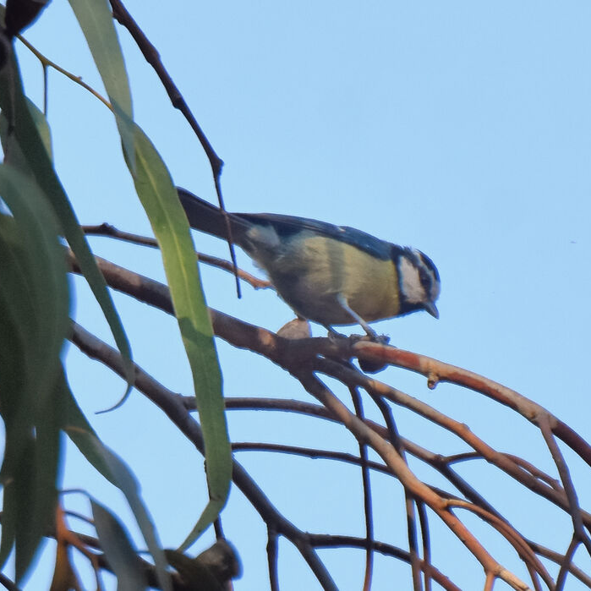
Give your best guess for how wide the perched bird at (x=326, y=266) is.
3.9 cm
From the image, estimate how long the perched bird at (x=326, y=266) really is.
10.7 cm
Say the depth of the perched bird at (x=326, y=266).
58.3 cm
